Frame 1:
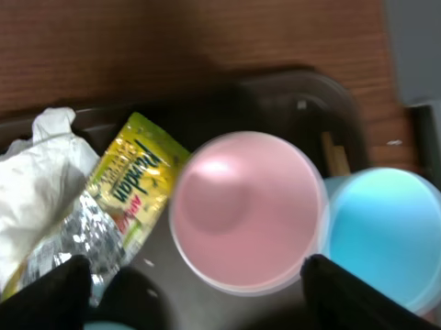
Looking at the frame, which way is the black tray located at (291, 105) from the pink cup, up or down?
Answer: up
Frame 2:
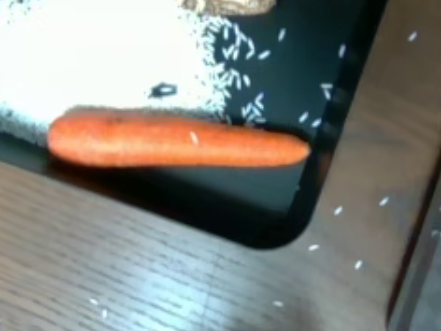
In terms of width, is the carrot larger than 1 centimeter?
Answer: yep
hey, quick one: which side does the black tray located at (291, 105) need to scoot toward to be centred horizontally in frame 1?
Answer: left
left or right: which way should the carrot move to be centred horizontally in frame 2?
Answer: right
